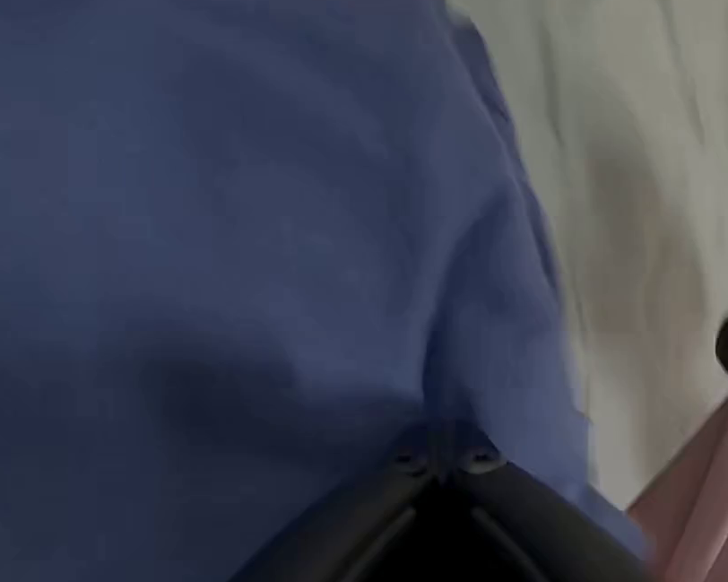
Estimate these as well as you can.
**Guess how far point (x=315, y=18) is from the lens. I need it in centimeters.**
Maybe 13.0 cm.

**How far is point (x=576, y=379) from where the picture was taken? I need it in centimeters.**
Maybe 16.9 cm.

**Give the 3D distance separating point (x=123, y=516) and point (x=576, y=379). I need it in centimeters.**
That's roughly 14.6 cm.

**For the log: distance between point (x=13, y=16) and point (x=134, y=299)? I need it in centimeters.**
That's roughly 7.6 cm.

